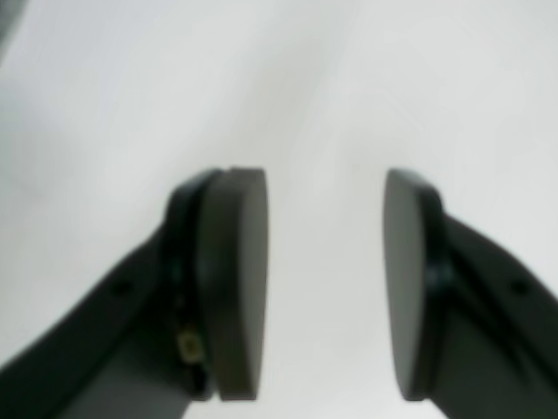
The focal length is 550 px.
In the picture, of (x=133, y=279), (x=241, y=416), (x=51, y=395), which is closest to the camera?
(x=51, y=395)

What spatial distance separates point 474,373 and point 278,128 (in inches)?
8.34

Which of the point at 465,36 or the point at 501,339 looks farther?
the point at 465,36

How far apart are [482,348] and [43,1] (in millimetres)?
253

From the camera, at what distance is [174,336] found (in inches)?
3.56

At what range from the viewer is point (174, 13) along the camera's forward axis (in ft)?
0.906

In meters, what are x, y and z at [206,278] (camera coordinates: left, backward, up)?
(0.011, -0.085, -0.011)

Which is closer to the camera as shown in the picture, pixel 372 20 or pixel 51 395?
pixel 51 395

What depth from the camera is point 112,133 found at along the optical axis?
0.833ft

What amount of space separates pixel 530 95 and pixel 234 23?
7.40 inches

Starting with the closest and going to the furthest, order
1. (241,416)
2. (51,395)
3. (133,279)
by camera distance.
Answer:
(51,395) → (133,279) → (241,416)

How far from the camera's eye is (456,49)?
1.066ft

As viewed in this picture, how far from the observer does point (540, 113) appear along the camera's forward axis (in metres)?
0.334

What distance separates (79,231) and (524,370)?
0.210 meters

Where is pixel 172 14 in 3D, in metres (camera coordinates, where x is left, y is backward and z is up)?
(0.051, -0.276, 0.095)

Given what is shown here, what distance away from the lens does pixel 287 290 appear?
261 mm

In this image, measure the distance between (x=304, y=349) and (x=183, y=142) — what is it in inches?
4.46

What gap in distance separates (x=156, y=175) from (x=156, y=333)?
17.9 cm

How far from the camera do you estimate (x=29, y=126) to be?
24.5cm

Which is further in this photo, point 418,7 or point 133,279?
point 418,7

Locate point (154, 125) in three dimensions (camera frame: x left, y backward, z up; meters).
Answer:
(0.057, -0.261, 0.039)

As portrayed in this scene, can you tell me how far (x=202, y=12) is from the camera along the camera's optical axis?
281mm

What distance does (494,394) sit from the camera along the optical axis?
74 millimetres
